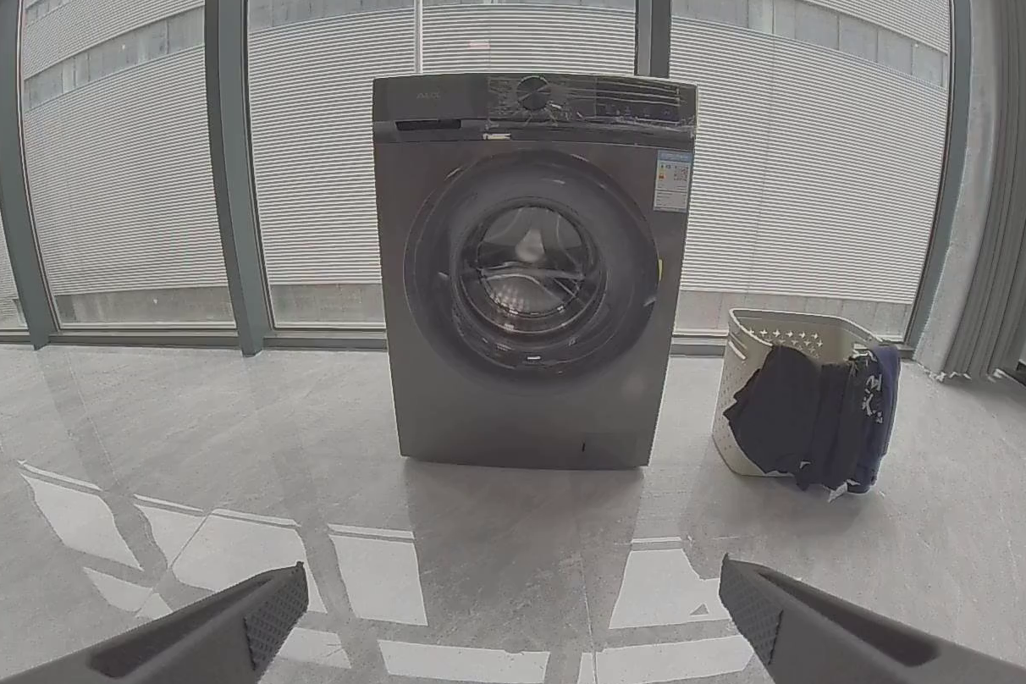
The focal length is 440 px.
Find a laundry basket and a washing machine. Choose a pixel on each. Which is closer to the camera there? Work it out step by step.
Laundry basket: pixel (829, 339), depth ≈ 102.2 cm
Washing machine: pixel (530, 199), depth ≈ 75.2 cm
Comparison: 75.2 < 102.2
Closer: washing machine
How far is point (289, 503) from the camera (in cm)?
88.0
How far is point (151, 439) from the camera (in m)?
1.05
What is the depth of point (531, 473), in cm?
99.7
